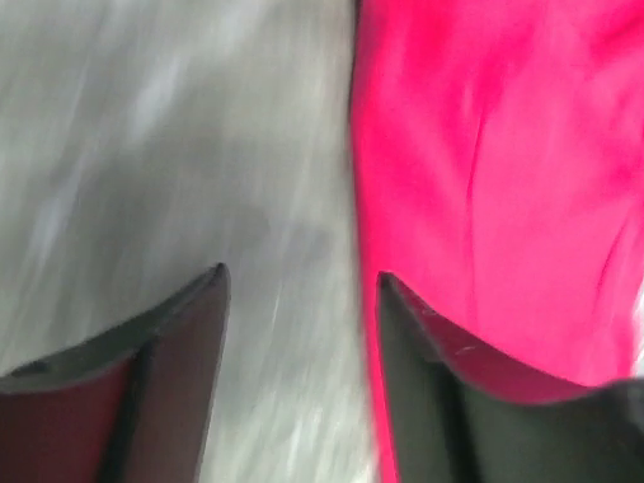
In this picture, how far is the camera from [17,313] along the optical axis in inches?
5.19

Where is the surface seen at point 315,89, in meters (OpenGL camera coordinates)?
(-0.002, 0.051, -0.164)

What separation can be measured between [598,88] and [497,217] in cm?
8.6

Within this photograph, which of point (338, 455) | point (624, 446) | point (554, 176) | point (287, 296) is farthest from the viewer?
point (554, 176)

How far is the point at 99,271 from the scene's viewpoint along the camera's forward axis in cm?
14.1

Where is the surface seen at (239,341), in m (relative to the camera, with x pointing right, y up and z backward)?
(-0.029, -0.035, -0.175)

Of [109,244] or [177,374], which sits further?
[109,244]

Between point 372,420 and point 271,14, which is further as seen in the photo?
point 372,420

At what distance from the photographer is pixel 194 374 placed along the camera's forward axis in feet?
0.366

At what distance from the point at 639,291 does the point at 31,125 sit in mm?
389

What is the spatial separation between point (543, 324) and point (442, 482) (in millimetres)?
235

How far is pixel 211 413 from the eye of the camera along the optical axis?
0.584 feet

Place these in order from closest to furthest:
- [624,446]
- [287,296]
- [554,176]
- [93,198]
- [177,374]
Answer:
[624,446] < [177,374] < [93,198] < [287,296] < [554,176]

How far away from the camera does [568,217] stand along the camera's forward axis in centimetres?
26.7

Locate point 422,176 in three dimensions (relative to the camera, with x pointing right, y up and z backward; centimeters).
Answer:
(3.9, 2.6, -19.4)

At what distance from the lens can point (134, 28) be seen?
5.03 inches

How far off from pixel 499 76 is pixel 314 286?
11.7cm

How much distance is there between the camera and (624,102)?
0.259 m

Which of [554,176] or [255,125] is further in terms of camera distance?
[554,176]

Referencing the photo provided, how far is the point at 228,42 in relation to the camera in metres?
0.143

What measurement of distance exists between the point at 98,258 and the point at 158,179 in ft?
0.091

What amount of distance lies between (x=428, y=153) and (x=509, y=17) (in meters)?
0.067

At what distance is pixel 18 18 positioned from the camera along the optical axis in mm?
113
